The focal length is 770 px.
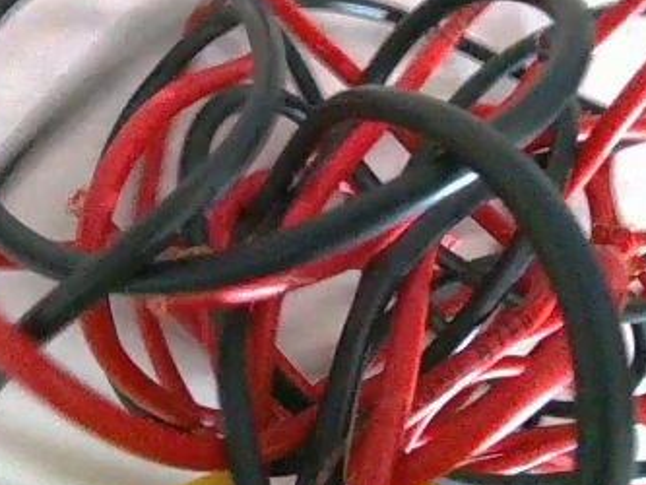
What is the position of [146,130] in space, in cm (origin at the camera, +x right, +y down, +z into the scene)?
(-2.2, -1.4, 9.5)

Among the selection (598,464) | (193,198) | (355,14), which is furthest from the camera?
(355,14)

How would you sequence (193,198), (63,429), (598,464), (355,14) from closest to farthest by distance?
(598,464) < (193,198) < (63,429) < (355,14)

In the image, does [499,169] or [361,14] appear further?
[361,14]

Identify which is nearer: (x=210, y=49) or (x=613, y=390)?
(x=613, y=390)

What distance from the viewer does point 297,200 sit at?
0.266 ft

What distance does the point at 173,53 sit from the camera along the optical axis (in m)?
0.114

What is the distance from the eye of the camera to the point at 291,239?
2.65 inches

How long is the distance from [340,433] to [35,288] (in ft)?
0.180

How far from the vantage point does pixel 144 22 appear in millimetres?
116

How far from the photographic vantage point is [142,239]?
2.85 inches

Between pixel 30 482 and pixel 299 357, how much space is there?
1.74 inches

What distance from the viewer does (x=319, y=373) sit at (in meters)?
0.126

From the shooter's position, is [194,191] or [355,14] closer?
[194,191]

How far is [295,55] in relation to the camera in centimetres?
11.6

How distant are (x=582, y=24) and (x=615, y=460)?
0.041 m

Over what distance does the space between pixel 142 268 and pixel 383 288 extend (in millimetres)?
23

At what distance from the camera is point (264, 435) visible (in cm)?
7.7

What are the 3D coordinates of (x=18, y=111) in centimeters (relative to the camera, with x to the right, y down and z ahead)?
(-4.4, -1.9, 10.7)

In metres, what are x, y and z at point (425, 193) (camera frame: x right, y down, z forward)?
(0.009, -0.004, 0.064)

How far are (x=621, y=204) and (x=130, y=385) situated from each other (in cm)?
11.0

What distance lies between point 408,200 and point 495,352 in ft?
0.083

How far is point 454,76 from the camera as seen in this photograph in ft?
0.456
